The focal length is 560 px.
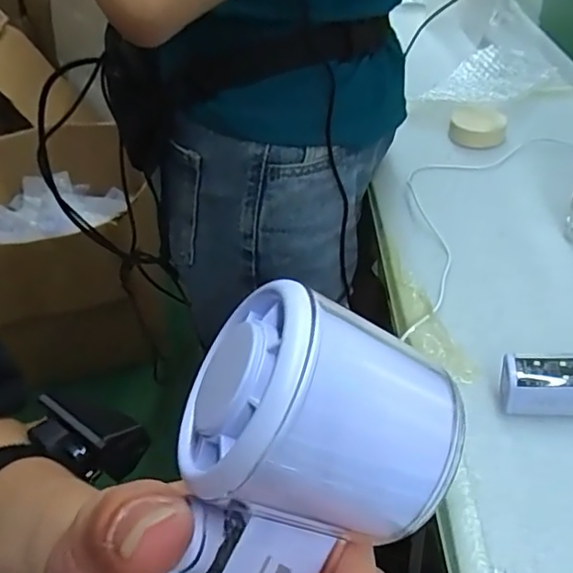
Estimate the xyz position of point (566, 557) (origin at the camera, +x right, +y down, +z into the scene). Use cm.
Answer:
(15.2, 14.8, 28.2)

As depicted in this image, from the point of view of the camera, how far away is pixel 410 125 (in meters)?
0.64

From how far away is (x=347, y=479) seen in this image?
0.461 ft

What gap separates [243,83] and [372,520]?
1.249ft

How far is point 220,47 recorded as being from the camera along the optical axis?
45.4 centimetres

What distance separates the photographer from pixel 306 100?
460mm

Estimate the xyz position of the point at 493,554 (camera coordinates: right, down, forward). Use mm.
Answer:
(114, 147, 289)

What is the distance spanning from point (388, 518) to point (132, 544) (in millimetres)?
66

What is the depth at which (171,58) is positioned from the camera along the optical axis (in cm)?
49.2

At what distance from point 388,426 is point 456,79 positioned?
2.342ft

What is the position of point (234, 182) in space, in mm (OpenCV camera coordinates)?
(-42, -87, 494)

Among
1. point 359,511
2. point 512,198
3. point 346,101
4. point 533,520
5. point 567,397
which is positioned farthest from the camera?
point 512,198

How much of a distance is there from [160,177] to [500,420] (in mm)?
374

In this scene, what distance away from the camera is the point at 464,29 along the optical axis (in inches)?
35.06

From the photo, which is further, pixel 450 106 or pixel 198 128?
pixel 450 106

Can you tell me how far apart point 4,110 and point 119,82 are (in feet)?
4.51

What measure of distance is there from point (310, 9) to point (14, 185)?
4.591 ft

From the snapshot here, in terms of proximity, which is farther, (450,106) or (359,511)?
(450,106)

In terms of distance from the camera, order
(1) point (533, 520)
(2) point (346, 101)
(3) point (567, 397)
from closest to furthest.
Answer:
(1) point (533, 520) → (3) point (567, 397) → (2) point (346, 101)

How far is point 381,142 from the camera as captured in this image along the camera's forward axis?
0.55m

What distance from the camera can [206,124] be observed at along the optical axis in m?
0.48

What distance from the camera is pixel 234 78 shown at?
456 mm
